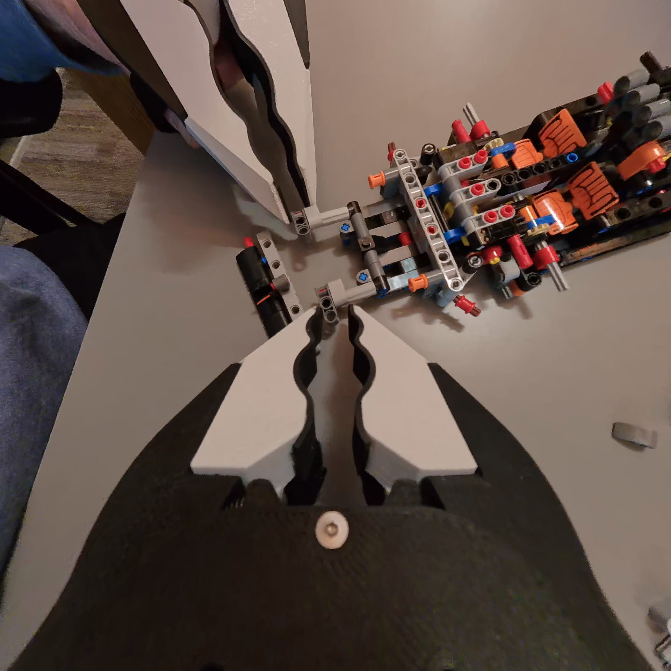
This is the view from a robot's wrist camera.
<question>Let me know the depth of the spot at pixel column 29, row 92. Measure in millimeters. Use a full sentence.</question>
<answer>Looking through the camera, the spot at pixel column 29, row 92 is about 220 millimeters away.</answer>
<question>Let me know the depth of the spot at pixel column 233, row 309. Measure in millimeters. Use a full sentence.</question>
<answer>Looking through the camera, the spot at pixel column 233, row 309 is about 178 millimeters away.</answer>
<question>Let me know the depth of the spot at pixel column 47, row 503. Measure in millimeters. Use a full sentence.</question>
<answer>Looking through the camera, the spot at pixel column 47, row 503 is about 162 millimeters away.</answer>
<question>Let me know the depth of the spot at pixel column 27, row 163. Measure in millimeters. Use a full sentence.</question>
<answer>Looking through the camera, the spot at pixel column 27, row 163 is about 1285 millimeters away.</answer>
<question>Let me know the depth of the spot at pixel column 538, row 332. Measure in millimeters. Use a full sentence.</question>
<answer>Looking through the camera, the spot at pixel column 538, row 332 is about 155 millimeters away.</answer>
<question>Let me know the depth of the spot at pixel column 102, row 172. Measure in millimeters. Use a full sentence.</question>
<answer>Looking through the camera, the spot at pixel column 102, row 172 is about 1223 millimeters away.</answer>
